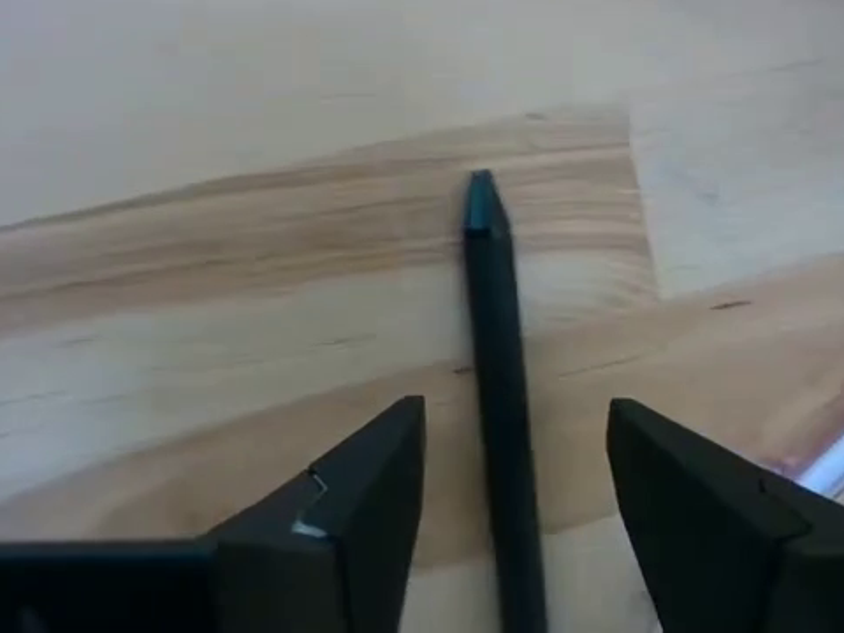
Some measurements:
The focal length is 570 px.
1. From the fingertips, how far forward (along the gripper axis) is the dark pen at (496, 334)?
1.0 centimetres.
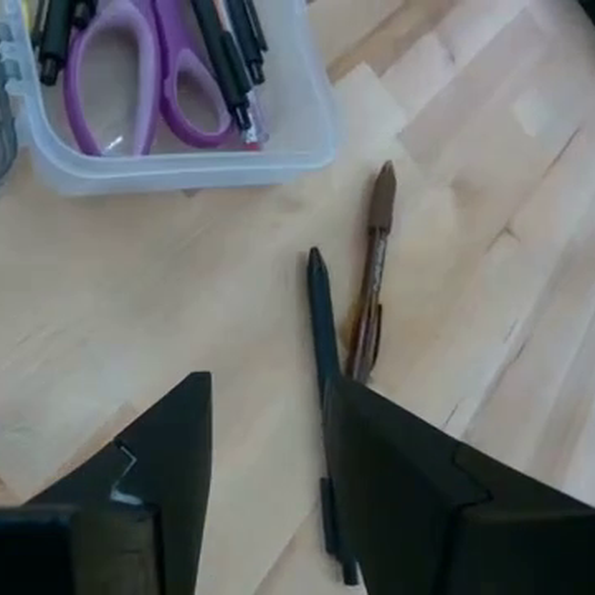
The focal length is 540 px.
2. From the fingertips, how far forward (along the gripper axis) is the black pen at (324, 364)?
11.7 centimetres.
